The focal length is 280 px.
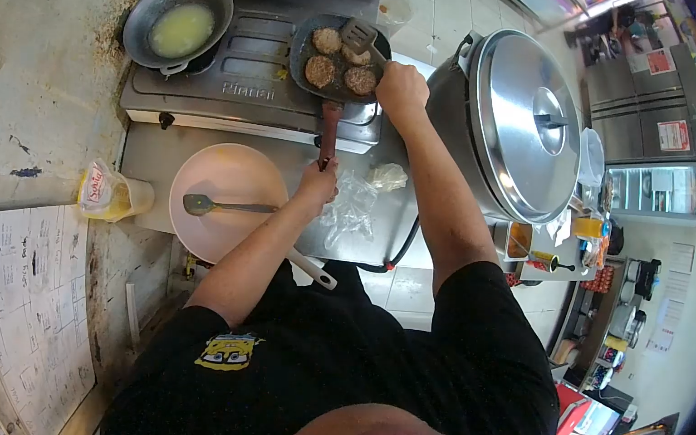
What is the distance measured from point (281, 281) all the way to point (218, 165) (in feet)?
1.225

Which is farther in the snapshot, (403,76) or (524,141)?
(524,141)

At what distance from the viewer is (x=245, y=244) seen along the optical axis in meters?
0.457

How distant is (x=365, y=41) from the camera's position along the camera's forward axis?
1.863 feet

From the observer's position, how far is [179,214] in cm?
64.3

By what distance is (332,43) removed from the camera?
0.597 metres

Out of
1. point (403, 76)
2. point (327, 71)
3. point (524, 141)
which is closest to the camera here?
point (403, 76)

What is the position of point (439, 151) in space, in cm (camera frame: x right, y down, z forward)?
(14.3, -9.9, 40.8)

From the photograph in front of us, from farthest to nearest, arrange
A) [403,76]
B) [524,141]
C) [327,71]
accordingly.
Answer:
[327,71]
[524,141]
[403,76]

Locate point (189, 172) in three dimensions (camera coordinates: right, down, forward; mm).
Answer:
(-405, -114, 634)

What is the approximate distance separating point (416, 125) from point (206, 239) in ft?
1.994

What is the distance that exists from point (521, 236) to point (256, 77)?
1.066m

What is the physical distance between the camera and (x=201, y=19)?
1.637ft

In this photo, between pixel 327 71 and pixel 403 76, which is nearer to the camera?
pixel 403 76

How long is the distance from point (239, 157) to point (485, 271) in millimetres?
636

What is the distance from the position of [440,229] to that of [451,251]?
0.039m

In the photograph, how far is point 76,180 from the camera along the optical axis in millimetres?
412

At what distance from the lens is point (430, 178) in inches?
16.01

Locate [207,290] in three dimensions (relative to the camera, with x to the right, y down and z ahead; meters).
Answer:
(-0.224, 0.121, 0.401)

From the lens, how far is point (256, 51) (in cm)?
59.0

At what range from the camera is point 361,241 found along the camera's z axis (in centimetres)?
81.5

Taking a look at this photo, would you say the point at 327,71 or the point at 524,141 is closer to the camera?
the point at 524,141

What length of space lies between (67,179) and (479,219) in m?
0.815
